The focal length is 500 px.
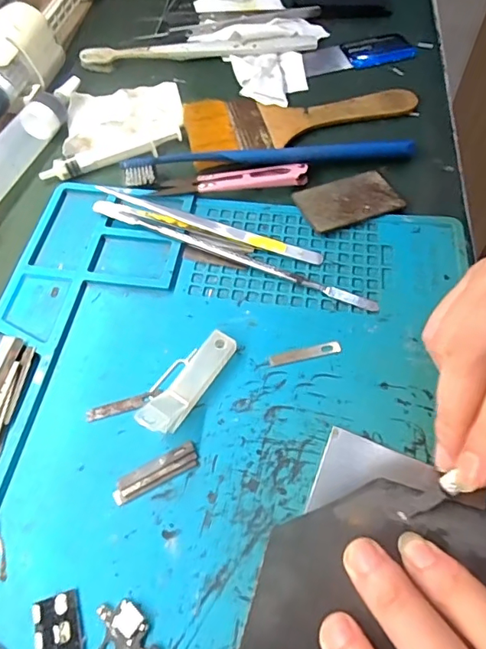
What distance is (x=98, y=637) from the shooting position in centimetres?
20.4

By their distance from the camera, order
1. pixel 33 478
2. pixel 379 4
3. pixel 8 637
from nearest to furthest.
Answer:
pixel 8 637
pixel 33 478
pixel 379 4

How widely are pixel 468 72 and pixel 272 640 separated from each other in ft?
3.426

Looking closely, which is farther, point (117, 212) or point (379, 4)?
point (379, 4)

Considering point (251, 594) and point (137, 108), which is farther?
point (137, 108)

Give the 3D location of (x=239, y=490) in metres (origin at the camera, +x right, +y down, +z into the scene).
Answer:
(-0.002, 0.068, 0.227)

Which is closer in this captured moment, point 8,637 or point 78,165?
point 8,637

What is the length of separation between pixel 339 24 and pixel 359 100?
10.5 centimetres

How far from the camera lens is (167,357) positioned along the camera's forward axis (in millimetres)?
257

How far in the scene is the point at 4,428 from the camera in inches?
9.40

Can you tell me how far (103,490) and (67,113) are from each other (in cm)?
25.4

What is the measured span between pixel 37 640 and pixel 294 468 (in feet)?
0.374

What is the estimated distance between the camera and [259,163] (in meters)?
0.307

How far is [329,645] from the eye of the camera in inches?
7.66

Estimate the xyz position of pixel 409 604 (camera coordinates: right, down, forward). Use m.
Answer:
(0.058, 0.095, 0.190)

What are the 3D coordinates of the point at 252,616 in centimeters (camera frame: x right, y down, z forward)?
(0.4, 10.6, 20.5)

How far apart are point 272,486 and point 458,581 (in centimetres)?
7.6

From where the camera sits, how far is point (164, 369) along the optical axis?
0.833 ft

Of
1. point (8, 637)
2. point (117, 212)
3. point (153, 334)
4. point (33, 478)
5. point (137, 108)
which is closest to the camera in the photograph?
point (8, 637)

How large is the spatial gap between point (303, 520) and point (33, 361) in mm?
147

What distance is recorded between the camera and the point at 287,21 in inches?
15.22

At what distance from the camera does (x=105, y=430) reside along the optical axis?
24.0 cm

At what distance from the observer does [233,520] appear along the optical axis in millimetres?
222
